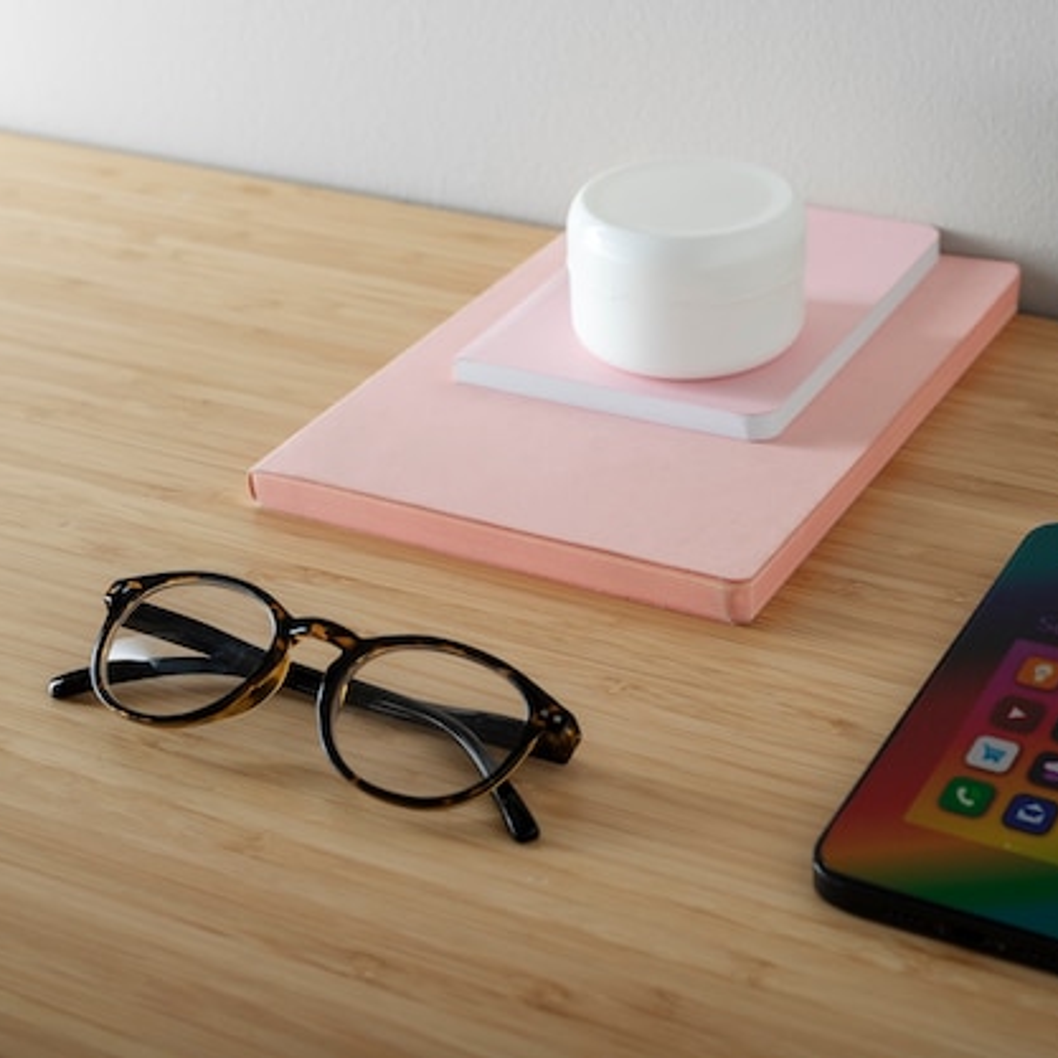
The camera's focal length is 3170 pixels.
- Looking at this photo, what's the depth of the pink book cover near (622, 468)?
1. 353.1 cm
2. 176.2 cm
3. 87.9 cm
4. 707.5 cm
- 3. 87.9 cm
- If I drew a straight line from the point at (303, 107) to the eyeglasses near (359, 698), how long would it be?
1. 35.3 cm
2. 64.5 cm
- 1. 35.3 cm
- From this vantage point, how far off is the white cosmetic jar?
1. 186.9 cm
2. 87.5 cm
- 2. 87.5 cm
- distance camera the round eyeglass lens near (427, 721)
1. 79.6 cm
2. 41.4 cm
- 1. 79.6 cm
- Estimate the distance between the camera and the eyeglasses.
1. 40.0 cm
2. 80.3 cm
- 2. 80.3 cm
